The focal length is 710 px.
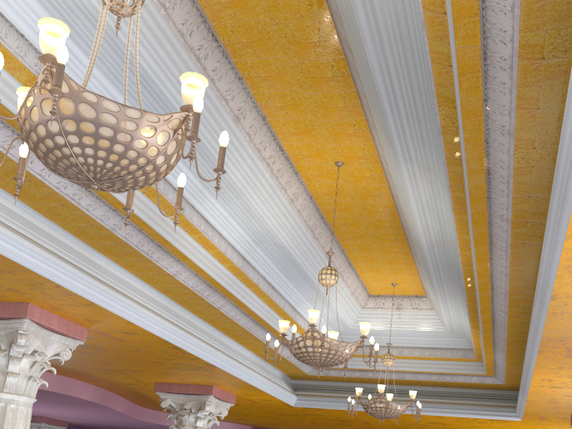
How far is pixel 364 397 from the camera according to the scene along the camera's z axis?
12432 millimetres

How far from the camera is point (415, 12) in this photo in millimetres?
4331

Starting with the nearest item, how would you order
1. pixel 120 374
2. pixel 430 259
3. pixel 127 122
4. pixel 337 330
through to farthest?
pixel 127 122 → pixel 430 259 → pixel 120 374 → pixel 337 330

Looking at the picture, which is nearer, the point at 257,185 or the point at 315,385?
the point at 257,185

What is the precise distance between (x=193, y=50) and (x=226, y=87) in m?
0.57

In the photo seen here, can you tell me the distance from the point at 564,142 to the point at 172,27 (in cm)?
298

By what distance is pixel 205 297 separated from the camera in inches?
328

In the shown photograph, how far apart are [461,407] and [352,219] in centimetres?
494

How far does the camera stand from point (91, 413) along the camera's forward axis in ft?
49.1

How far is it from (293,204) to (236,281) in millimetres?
1197

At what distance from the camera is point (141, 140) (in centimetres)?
301

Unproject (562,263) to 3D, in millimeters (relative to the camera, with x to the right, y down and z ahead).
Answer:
(1730, 303, 4519)

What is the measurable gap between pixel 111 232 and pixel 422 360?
6.90 metres

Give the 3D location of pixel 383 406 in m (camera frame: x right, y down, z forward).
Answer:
(1.40, 2.69, 9.88)

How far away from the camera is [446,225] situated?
719 centimetres

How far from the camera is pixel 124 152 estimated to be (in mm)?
2998

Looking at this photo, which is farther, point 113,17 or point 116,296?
point 116,296

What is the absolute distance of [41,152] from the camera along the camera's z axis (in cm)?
309

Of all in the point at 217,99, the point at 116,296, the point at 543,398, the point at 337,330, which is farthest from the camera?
the point at 337,330

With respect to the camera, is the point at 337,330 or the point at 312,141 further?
the point at 337,330

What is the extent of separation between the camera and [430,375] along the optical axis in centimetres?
1184

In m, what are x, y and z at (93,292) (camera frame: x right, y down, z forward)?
(-1.78, 0.71, 6.60)

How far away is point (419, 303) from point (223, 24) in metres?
6.81
